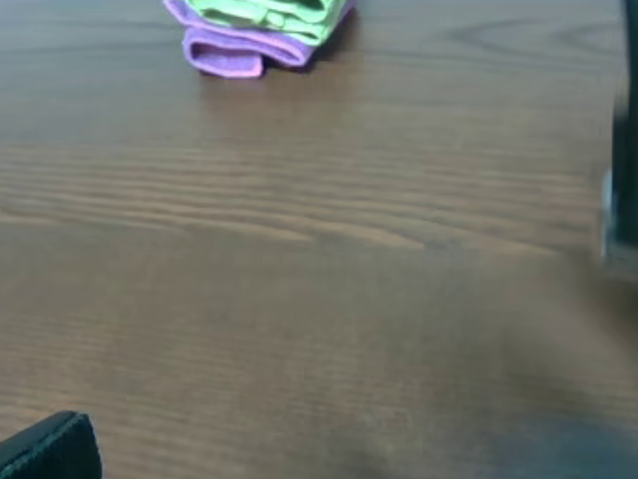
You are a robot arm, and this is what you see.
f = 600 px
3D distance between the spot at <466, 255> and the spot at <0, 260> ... 10.4 inches
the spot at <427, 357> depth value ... 10.7 inches
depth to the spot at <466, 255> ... 12.4 inches
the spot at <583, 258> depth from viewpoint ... 11.9 inches
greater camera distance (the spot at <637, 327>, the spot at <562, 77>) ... the spot at <562, 77>
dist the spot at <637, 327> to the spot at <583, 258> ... 1.9 inches
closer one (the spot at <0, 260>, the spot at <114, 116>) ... the spot at <0, 260>
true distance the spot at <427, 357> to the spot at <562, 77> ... 10.5 inches
